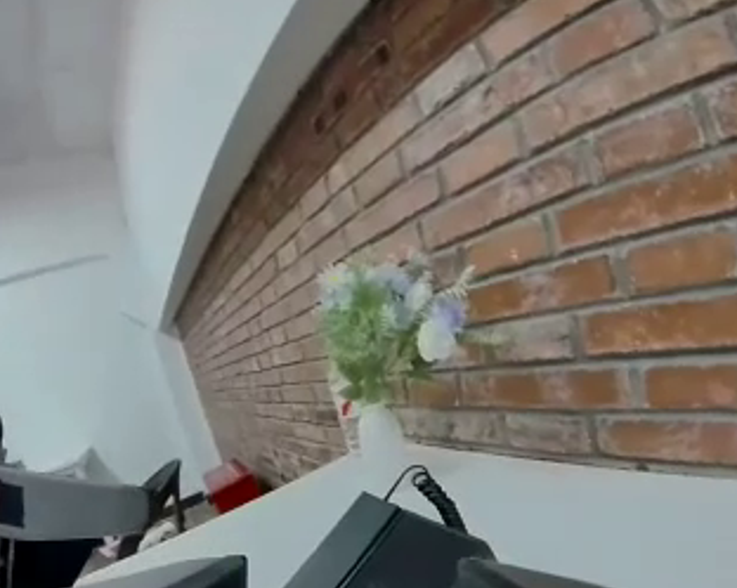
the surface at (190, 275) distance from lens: 1550 millimeters
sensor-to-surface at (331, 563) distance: 191 millimeters
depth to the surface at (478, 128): 443 millimeters
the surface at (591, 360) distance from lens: 363 millimeters
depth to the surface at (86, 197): 2495 millimeters
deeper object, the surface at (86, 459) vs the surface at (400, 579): The surface at (86, 459)
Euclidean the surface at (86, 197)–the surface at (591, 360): 3441 millimeters
